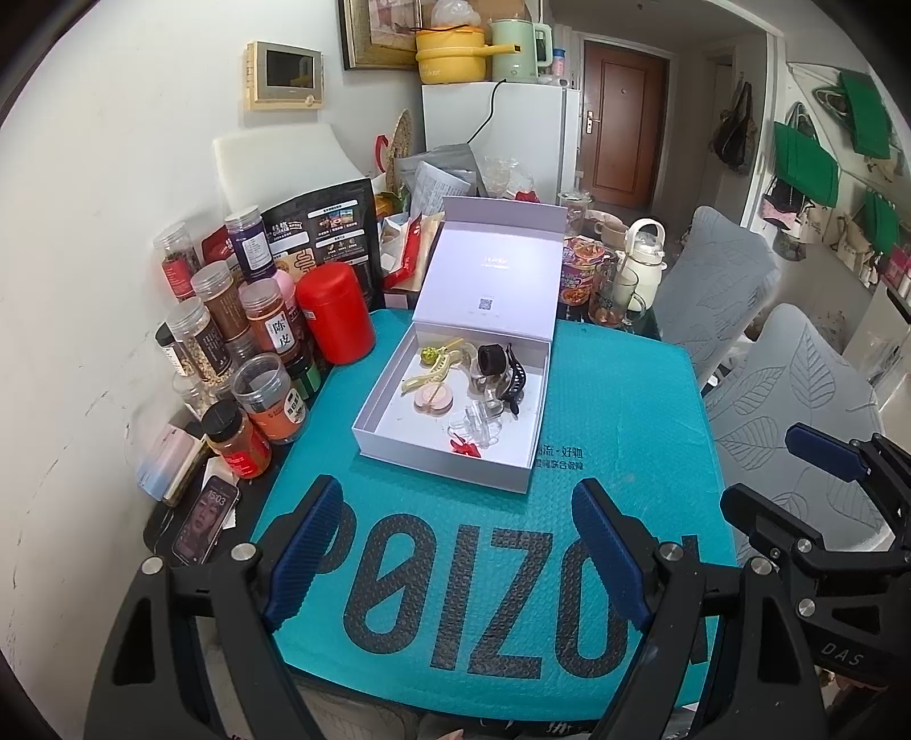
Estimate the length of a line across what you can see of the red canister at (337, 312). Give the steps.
Actual span ≈ 9.8 cm
Opposite edges: (307, 323), (366, 303)
Span in the image = sqrt((366 - 307)^2 + (323 - 303)^2) = 62 px
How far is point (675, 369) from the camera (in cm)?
51.2
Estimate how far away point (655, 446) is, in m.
0.430
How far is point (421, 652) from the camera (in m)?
0.276
